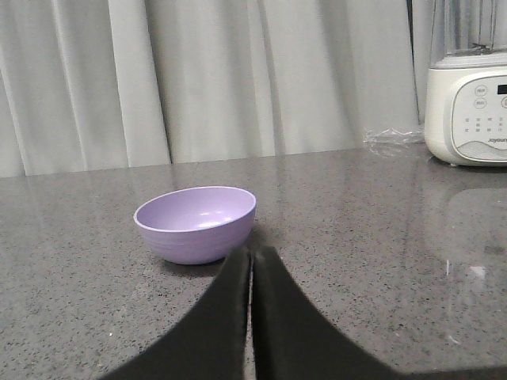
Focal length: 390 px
### How far from the tips of my gripper is the bowl at 211,227? [cm] A rough figure will do.
25

